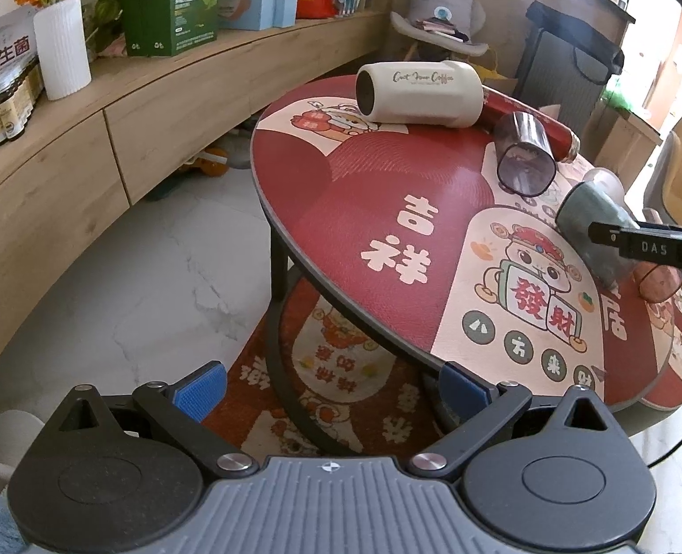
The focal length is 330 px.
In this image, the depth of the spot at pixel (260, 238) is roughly 32in.
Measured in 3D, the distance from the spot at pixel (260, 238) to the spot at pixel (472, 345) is 28in.
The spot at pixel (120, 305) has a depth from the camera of 25in.
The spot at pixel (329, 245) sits 9in from the camera.
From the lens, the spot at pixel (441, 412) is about 22in away.
